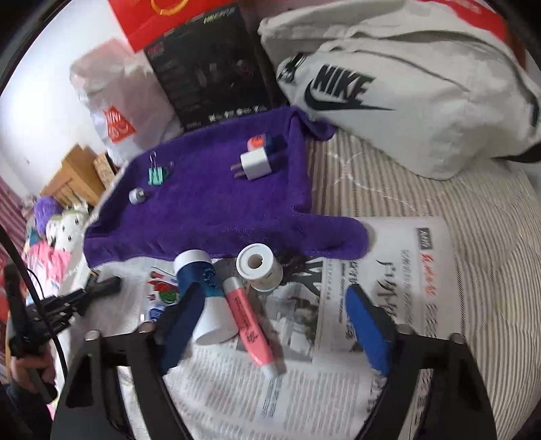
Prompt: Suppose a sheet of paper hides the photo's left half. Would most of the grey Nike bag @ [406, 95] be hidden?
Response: no

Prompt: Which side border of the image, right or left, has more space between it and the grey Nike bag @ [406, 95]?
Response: left

